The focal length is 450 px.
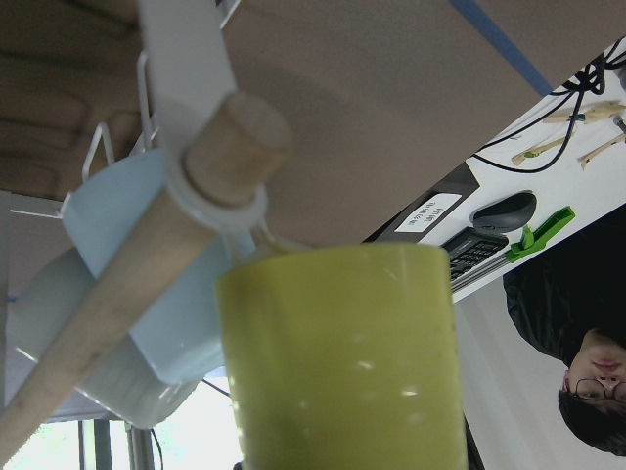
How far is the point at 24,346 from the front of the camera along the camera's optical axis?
0.22m

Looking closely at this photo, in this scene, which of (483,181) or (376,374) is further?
(483,181)

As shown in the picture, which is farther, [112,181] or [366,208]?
[366,208]

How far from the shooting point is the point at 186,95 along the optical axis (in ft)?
0.28

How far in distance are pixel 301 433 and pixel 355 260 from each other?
4.4cm

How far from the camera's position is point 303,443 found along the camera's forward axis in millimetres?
109

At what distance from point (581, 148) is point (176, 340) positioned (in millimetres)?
696

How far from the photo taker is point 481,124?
379 mm

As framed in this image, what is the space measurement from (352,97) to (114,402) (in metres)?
0.23

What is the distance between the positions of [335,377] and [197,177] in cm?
6.0

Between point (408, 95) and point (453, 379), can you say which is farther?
point (408, 95)

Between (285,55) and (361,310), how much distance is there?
0.20 m

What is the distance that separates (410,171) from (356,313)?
0.32 meters

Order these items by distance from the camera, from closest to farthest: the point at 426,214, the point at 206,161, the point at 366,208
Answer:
1. the point at 206,161
2. the point at 366,208
3. the point at 426,214

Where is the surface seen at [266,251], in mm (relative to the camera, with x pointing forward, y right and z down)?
(129, -14, 5)

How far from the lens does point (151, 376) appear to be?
0.669ft

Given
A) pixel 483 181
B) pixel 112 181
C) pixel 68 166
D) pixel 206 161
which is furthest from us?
pixel 483 181

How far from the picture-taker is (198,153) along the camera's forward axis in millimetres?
74

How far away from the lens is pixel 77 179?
300 mm

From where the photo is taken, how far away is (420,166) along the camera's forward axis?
406mm

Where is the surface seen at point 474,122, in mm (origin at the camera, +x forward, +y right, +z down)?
(374, 133, -91)

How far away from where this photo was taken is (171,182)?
7.4cm

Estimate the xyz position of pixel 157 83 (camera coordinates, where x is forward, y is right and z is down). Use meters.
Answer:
(0.084, -0.029, -0.028)
